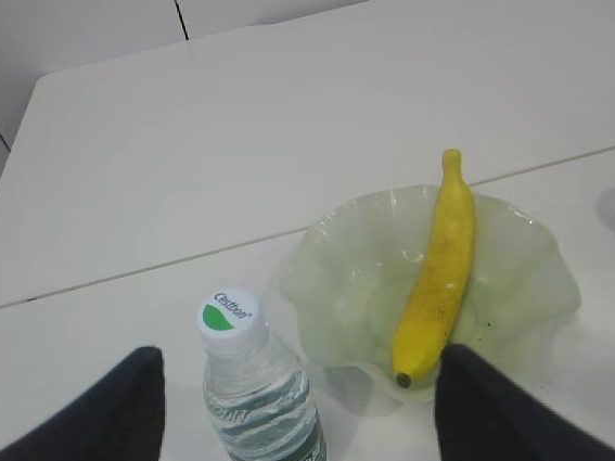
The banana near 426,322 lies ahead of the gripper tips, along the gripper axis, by 9.8 inches.
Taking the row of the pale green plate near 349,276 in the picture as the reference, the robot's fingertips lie below it.
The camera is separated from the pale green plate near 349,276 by 19.0 inches.
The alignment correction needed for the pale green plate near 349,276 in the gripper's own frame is 2.0 inches to the right and 5.1 inches down.
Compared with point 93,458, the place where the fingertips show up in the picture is higher.
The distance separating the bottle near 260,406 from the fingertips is 6.4 inches.
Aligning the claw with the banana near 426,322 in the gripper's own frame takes 3.9 inches to the right and 5.0 inches down.
